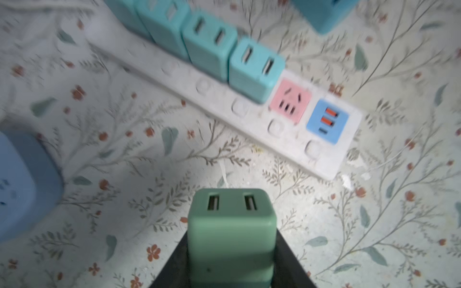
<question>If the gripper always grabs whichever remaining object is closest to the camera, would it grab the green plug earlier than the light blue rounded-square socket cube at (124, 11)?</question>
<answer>yes</answer>
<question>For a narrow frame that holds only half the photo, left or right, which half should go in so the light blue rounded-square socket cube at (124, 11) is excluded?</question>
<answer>right</answer>
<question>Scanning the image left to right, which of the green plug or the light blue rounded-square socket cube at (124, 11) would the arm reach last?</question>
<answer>the green plug</answer>
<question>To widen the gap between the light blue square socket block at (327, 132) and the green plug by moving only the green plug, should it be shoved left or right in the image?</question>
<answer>left</answer>
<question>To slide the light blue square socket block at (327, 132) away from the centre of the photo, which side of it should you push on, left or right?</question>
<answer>left</answer>
